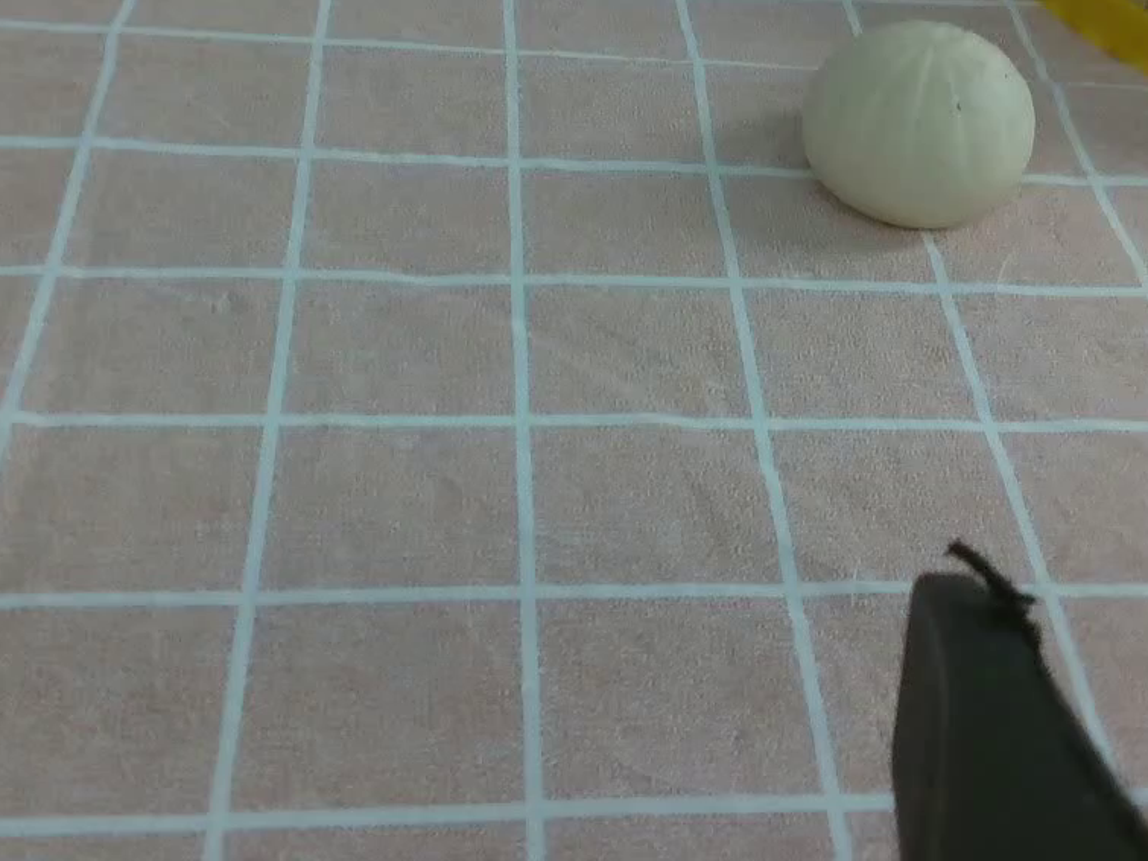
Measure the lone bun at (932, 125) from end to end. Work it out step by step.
True span ~ 5.1 cm
Edges: (800, 125), (1034, 125)
Span in pixels = 1034 - 800 = 234 px
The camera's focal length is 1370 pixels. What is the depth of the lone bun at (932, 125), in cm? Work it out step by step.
Distance from the camera = focal length * true span / span in pixels = 1370 * 5.1 / 234 = 29.9 cm
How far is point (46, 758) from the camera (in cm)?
20.9
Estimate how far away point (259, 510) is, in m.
0.24
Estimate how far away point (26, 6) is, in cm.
34.4
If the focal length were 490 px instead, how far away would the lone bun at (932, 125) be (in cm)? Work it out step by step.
Distance from the camera = focal length * true span / span in pixels = 490 * 5.1 / 234 = 10.7 cm
